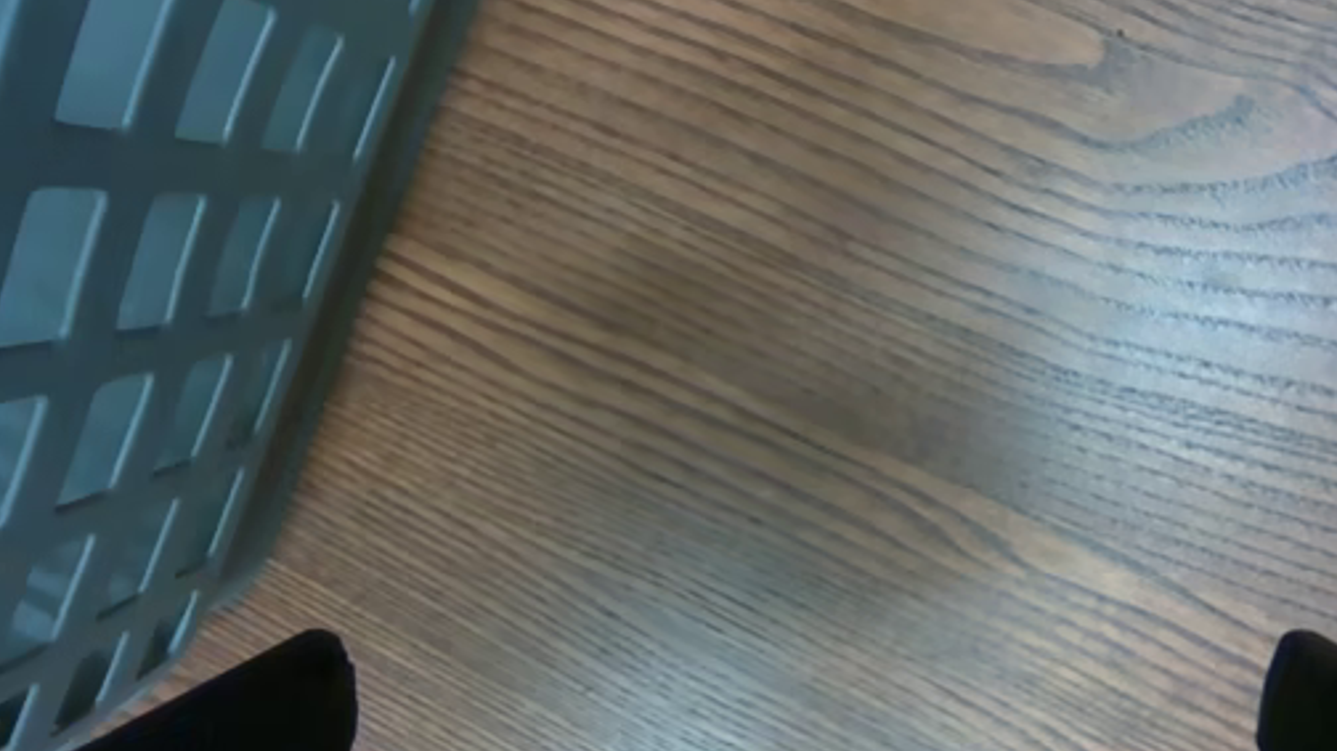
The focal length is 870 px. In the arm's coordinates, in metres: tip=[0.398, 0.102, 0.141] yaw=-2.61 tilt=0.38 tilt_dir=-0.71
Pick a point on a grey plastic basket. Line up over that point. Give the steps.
Grey plastic basket: pixel (197, 43)
Going straight down, the gripper lands at: (860, 444)
Offset right in the picture ≈ -0.106 m
Offset up in the picture ≈ 0.083 m
Picture right, in the arm's axes = (cos(yaw), sin(yaw)) = (cos(-2.61), sin(-2.61)) = (-0.862, -0.507)
Picture up, in the arm's axes = (-sin(yaw), cos(yaw)) = (0.507, -0.862)
Move = offset right × picture right + offset up × picture up = -0.106 × (-0.862, -0.507) + 0.083 × (0.507, -0.862) = (0.133, -0.018) m
Goal = tip + move = (0.398, 0.102) + (0.133, -0.018) = (0.531, 0.084) m
Distance to move = √(0.133² + (-0.018)²) = 0.134 m
Lined up before moving (within 0.02 m)? 0.134 ≥ 0.02, so no
